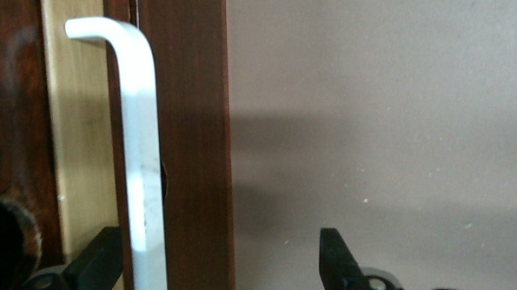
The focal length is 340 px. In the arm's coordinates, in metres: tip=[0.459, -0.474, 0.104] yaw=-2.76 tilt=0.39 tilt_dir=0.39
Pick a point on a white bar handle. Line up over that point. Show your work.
White bar handle: pixel (142, 167)
Spot straight below the gripper: (283, 183)
Gap right in the picture ≈ -0.010 m
Gap up in the picture ≈ 0.048 m
Picture right, in the arm's axes = (cos(yaw), sin(yaw)) = (cos(-2.76), sin(-2.76)) = (-0.928, -0.372)
Picture up, in the arm's axes = (-sin(yaw), cos(yaw)) = (0.372, -0.928)
Move = gap right × picture right + gap up × picture up = -0.010 × (-0.928, -0.372) + 0.048 × (0.372, -0.928) = (0.027, -0.041) m
Target = tip + move = (0.459, -0.474) + (0.027, -0.041) = (0.486, -0.515) m
Length of the move = √(0.027² + (-0.041)²) = 0.049 m
Lined up before moving (within 0.02 m)? 0.049 ≥ 0.02, so no
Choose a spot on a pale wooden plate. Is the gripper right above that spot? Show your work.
Pale wooden plate: pixel (73, 122)
Spot straight below the gripper: (283, 183)
Gap right in the picture ≈ -0.042 m
Gap up in the picture ≈ 0.064 m
Picture right, in the arm's axes = (cos(yaw), sin(yaw)) = (cos(-2.76), sin(-2.76)) = (-0.928, -0.372)
Picture up, in the arm's axes = (-sin(yaw), cos(yaw)) = (0.372, -0.928)
Move = gap right × picture right + gap up × picture up = -0.042 × (-0.928, -0.372) + 0.064 × (0.372, -0.928) = (0.063, -0.044) m
Target = tip + move = (0.459, -0.474) + (0.063, -0.044) = (0.522, -0.518) m
Length of the move = √(0.063² + (-0.044)²) = 0.077 m
Lined up (within 0.02 m)? 0.077 ≥ 0.02, so no
